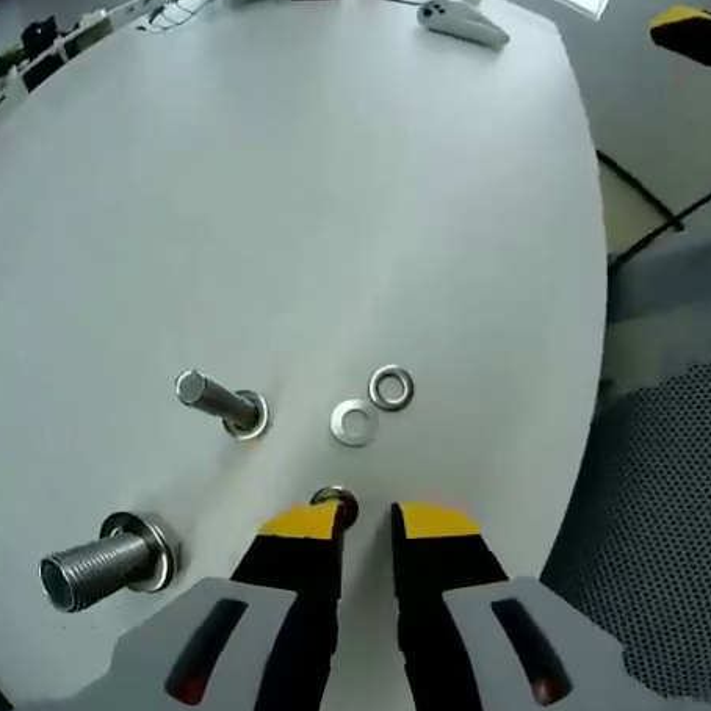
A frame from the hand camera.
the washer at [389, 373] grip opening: 1.9 centimetres
